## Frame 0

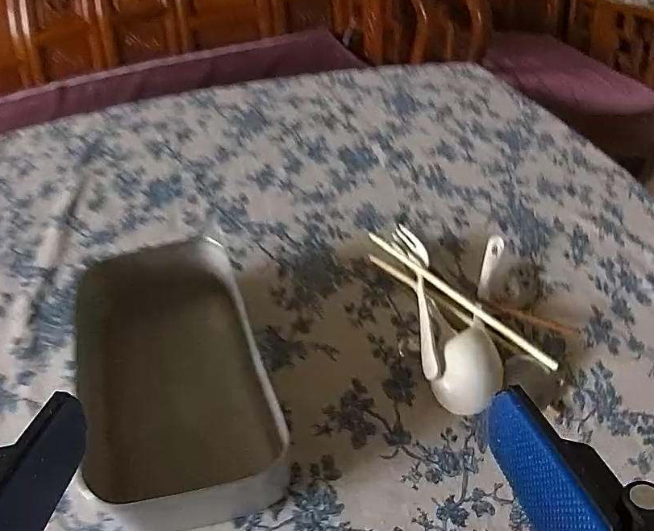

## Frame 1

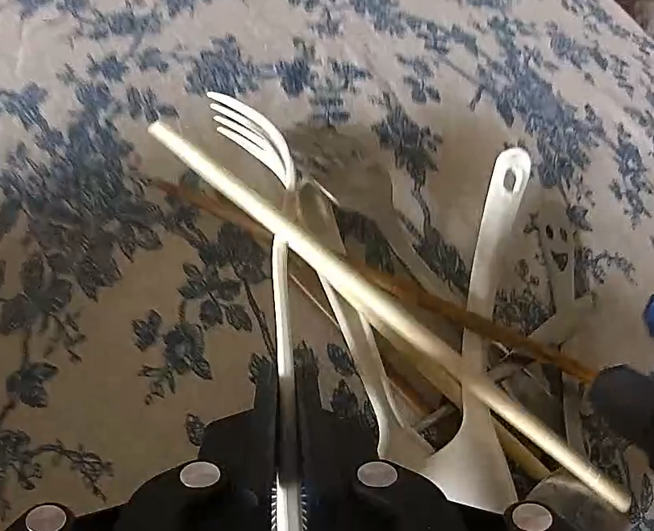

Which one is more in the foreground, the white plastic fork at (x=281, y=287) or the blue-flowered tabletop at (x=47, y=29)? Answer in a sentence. Measured from the camera, the closer of the white plastic fork at (x=281, y=287) and the blue-flowered tabletop at (x=47, y=29) is the white plastic fork.
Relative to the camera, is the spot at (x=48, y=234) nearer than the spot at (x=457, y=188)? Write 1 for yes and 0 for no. 1
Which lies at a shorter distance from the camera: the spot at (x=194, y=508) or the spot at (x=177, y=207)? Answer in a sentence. The nearer to the camera, of the spot at (x=194, y=508) and the spot at (x=177, y=207), is the spot at (x=194, y=508).
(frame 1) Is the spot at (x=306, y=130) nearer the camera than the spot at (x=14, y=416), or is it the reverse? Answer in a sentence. Of the spot at (x=306, y=130) and the spot at (x=14, y=416), the one in front from the camera's view is the spot at (x=14, y=416).
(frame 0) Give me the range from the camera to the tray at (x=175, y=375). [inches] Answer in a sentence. From the lens, the tray at (x=175, y=375) is about 13.6 inches away.
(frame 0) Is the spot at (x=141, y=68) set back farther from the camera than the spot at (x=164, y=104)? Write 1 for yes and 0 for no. 1
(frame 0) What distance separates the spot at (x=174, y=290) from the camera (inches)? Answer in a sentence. From the lens, the spot at (x=174, y=290) is about 15.6 inches away.
